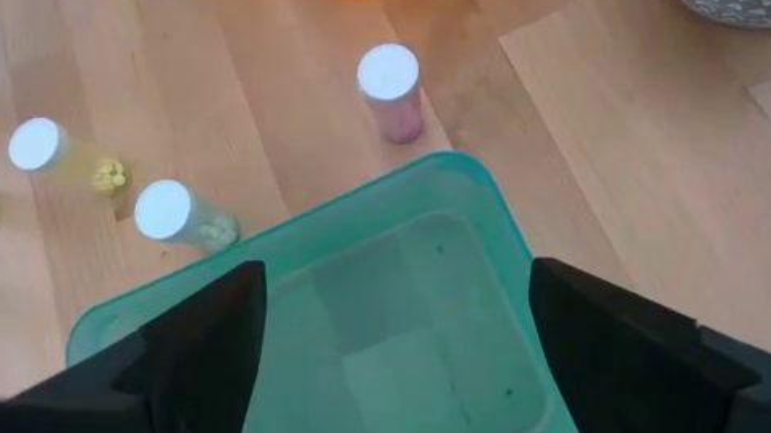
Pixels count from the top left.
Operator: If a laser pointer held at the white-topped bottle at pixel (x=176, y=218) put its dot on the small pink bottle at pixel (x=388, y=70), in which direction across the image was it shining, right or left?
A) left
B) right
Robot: B) right
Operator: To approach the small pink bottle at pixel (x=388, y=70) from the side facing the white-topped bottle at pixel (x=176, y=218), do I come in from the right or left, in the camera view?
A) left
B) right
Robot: A) left
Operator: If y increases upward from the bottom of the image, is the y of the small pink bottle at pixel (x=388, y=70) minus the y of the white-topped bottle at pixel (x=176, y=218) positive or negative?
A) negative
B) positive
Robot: B) positive
